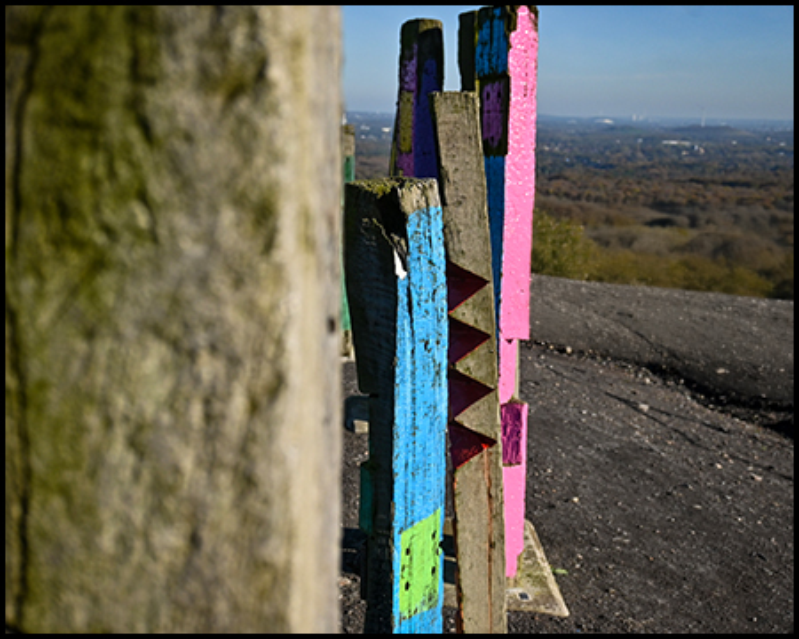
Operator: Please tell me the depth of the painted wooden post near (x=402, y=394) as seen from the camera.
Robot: 394.9 centimeters
